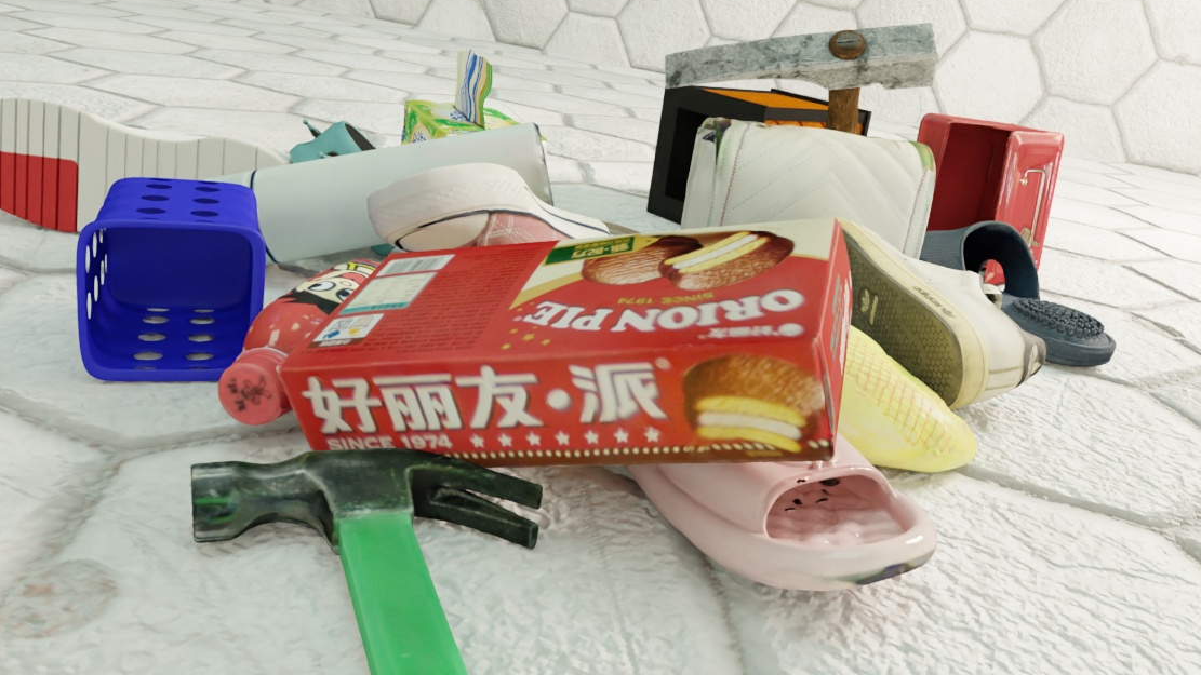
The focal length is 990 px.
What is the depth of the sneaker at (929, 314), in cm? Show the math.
Edges: (839, 219), (1030, 378)
True span across the line of sight ~ 17.9 cm
Span in the image = sqrt((1030 - 839)**2 + (378 - 219)**2) = 249 px
Depth = focal length * true span / span in the image = 990 * 17.9 / 249 = 71.2 cm
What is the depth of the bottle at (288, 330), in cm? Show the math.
Edges: (350, 261), (249, 425)
True span across the line of sight ~ 9.8 cm
Span in the image = sqrt((350 - 249)**2 + (425 - 261)**2) = 193 px
Depth = focal length * true span / span in the image = 990 * 9.8 / 193 = 50.3 cm
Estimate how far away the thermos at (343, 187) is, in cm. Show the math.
Edges: (258, 220), (548, 167)
True span across the line of sight ~ 20.3 cm
Span in the image = sqrt((548 - 258)**2 + (220 - 167)**2) = 295 px
Depth = focal length * true span / span in the image = 990 * 20.3 / 295 = 68.1 cm
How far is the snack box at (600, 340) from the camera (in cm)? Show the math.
Edges: (278, 369), (843, 358)
True span across the line of sight ~ 25.5 cm
Span in the image = sqrt((843 - 278)**2 + (369 - 358)**2) = 565 px
Depth = focal length * true span / span in the image = 990 * 25.5 / 565 = 44.7 cm
